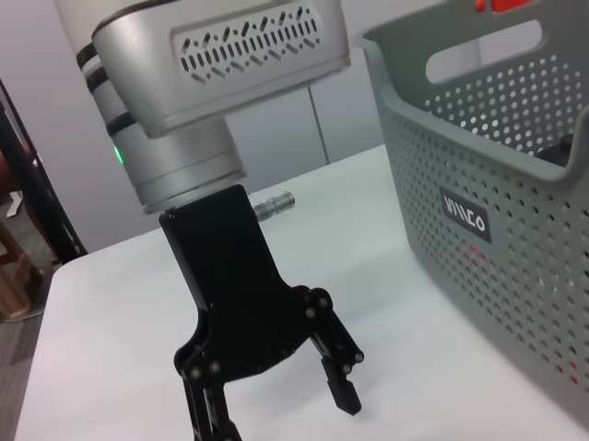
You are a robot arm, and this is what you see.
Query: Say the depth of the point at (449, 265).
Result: The camera is 15.4 inches from the point at (449, 265).
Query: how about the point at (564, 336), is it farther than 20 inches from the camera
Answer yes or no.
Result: no
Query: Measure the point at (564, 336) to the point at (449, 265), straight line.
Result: Roughly 4.6 inches in a straight line.
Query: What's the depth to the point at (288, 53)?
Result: About 9.9 inches.
